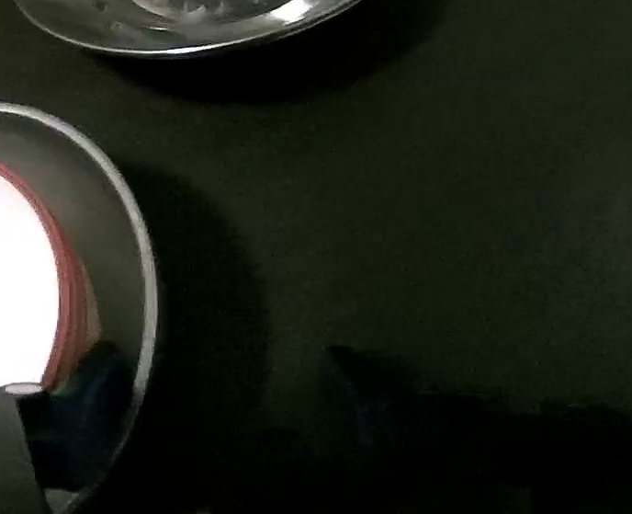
Judging by eye, the spot at <348, 254> is 0.204 m from the camera.
The 3D distance between the spot at <539, 240> and the spot at <330, 119> comes to 0.078 m.
From the viewpoint of this photo, the spot at <220, 212> is 0.212 m away.
The spot at <2, 333> has a depth from the camera of 0.143 m.
Relative to the camera, the spot at <330, 119> sits at a depth of 0.220 m.
The camera sees the spot at <619, 277> at a depth of 0.193 m.
As the crow flies, the spot at <619, 277> to the spot at <348, 254> is 0.084 m.
Looking through the camera, the spot at <539, 240> is about 0.199 m away.
